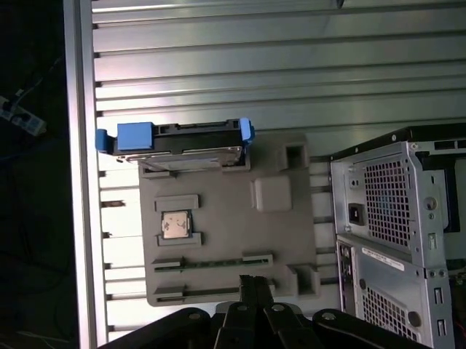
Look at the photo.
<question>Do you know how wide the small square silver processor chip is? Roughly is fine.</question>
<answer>4 cm</answer>
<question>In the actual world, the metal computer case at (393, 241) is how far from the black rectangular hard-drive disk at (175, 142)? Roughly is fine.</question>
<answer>21 cm</answer>
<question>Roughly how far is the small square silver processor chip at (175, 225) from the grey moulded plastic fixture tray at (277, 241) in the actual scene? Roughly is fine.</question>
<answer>13 cm</answer>
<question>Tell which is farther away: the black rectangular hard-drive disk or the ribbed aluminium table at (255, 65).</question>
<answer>The ribbed aluminium table</answer>
